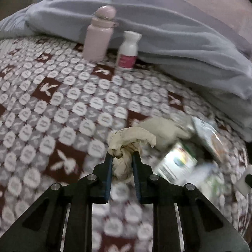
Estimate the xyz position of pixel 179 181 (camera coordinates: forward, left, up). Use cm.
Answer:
(15.0, -7.9, -8.1)

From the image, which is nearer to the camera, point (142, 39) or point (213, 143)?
point (213, 143)

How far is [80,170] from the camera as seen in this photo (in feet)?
0.492

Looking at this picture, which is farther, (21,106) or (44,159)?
(21,106)

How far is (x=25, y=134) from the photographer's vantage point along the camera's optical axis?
0.140 metres

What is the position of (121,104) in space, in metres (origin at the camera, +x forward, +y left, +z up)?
(0.236, 0.010, 0.044)

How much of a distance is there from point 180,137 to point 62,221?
0.199 m

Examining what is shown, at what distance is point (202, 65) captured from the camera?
23.0cm

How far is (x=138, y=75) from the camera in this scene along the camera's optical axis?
296 mm

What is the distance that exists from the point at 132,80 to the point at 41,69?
0.769 feet

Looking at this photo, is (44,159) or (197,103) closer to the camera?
(44,159)

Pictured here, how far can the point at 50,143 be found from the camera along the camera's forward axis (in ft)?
0.499

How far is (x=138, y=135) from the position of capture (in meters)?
0.115

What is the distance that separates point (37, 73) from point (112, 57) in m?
0.214

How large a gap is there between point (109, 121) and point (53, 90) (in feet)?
0.436

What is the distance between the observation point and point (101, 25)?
205 mm

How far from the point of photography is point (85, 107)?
0.204 meters
